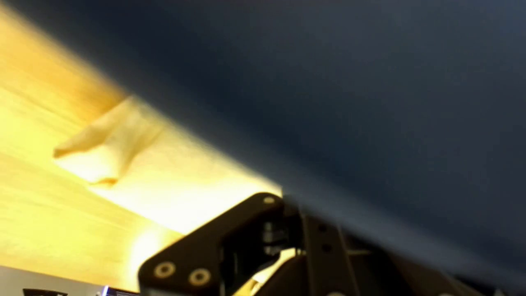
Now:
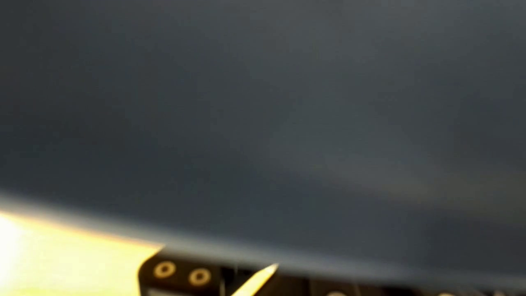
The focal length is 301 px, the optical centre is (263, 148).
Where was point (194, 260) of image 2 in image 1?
on the gripper
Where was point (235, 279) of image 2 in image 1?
on the gripper
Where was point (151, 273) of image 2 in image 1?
on the gripper
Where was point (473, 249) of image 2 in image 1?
on the gripper
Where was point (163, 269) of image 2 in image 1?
on the gripper
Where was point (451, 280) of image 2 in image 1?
on the gripper
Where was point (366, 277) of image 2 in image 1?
on the gripper
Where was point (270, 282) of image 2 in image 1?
on the gripper
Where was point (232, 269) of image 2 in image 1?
on the gripper
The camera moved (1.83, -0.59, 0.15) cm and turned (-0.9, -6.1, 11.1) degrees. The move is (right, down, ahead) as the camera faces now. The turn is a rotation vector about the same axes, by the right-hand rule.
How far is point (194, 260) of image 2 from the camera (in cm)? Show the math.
Match in image 1: it moves with the camera, so can't triangulate
Depth ≈ 8.8 cm
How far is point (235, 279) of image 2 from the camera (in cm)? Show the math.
Match in image 1: it moves with the camera, so can't triangulate
Depth ≈ 9.8 cm
